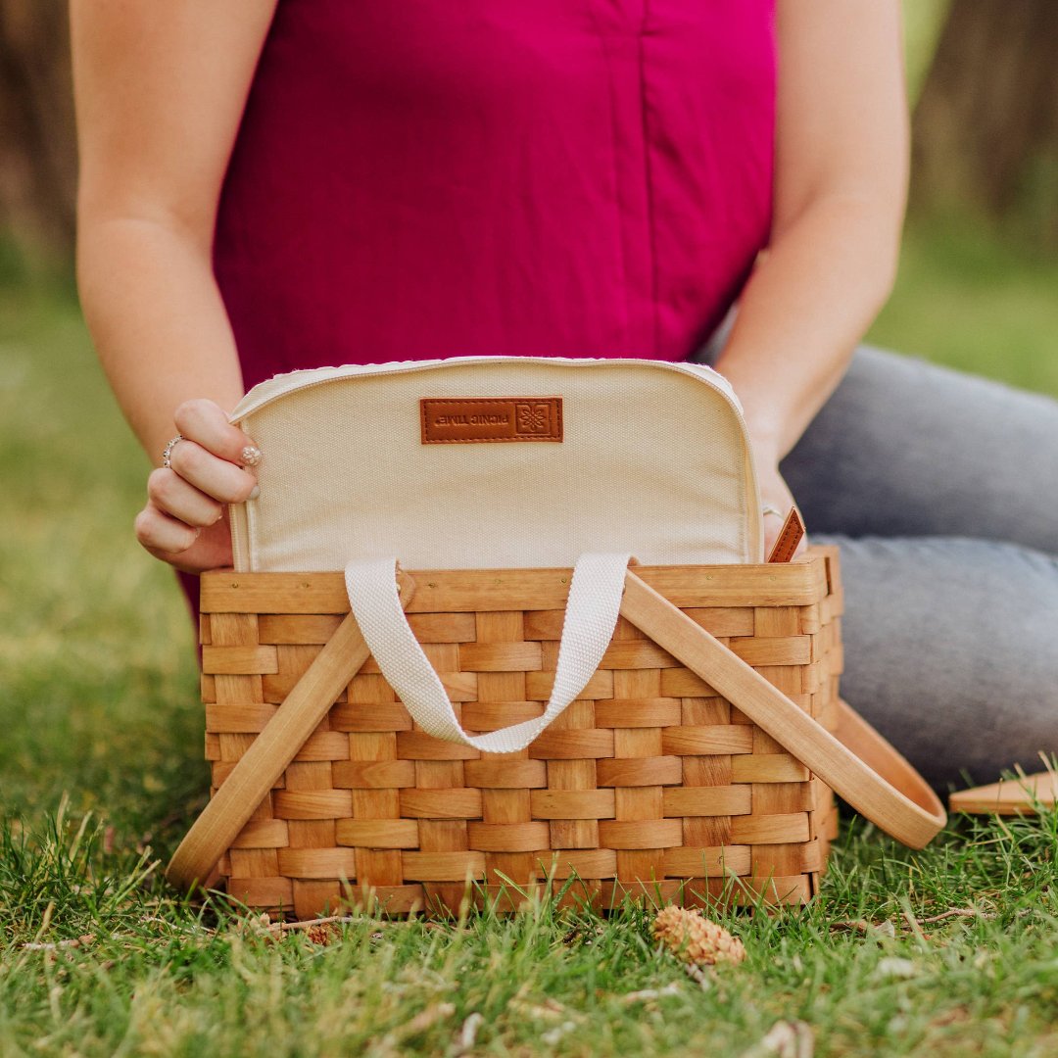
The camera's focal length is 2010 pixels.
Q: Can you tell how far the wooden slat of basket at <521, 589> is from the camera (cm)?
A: 99 cm
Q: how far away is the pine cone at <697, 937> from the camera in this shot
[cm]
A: 95 cm
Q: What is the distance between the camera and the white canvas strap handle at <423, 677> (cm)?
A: 96 cm
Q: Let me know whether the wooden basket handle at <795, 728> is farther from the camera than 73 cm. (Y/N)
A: Y
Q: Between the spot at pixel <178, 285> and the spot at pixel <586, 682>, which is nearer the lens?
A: The spot at pixel <586, 682>
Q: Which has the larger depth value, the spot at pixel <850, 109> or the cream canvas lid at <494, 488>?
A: The spot at pixel <850, 109>
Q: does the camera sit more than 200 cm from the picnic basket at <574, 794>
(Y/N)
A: N
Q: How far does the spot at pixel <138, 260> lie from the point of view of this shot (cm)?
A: 113 cm
